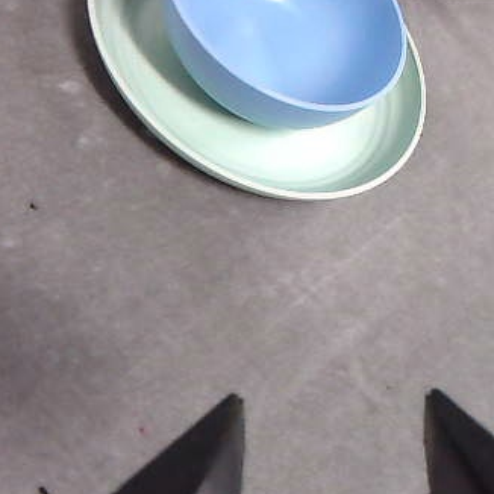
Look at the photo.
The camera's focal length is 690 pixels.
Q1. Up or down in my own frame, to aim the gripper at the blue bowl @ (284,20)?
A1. Up.

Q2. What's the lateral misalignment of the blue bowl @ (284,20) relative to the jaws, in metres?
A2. 0.034 m left.

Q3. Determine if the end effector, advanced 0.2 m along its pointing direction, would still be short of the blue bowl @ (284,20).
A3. Yep.

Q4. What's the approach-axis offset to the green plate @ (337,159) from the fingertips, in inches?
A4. About 11.5 in.

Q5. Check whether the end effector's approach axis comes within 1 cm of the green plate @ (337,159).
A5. Nope.

